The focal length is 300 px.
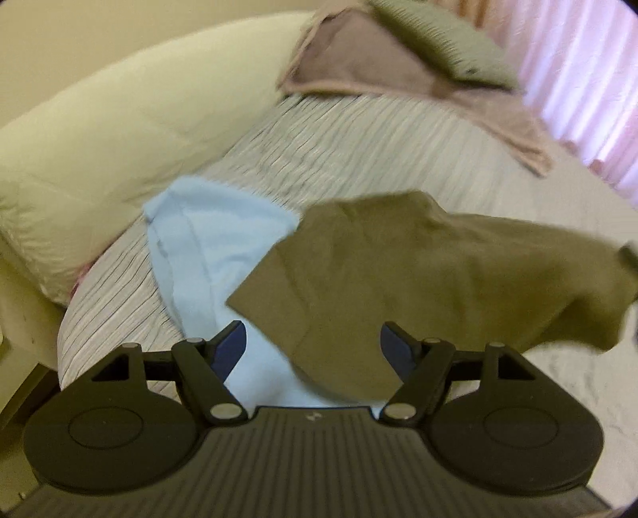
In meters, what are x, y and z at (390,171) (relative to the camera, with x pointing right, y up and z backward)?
(0.137, 0.143, -0.515)

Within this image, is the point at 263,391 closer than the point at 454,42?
Yes

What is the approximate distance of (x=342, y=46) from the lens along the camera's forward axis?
639 mm

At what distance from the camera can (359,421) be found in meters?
0.06

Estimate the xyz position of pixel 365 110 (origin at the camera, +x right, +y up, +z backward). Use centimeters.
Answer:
(10.9, 30.9, -59.8)

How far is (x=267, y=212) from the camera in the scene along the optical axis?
43.6 centimetres

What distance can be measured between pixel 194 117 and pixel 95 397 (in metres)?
0.59

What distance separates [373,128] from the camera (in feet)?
1.85

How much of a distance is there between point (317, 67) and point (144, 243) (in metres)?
0.58

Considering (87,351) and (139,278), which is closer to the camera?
(87,351)

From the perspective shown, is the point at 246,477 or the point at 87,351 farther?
the point at 87,351

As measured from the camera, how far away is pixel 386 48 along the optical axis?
2.068 ft

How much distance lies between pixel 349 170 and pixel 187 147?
0.33m

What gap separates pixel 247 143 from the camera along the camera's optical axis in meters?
0.63

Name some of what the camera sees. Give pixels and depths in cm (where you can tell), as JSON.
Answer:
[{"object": "light blue garment", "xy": [199, 247], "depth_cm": 40.0}, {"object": "olive garment", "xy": [439, 270]}, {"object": "cream pillow", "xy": [132, 132], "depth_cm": 43.5}, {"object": "bed", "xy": [358, 143], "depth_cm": 56.3}, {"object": "striped bedspread", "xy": [327, 152], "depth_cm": 57.4}]

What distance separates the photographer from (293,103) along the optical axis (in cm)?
66.4

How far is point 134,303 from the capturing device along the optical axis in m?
0.39

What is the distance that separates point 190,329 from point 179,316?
0.03 metres
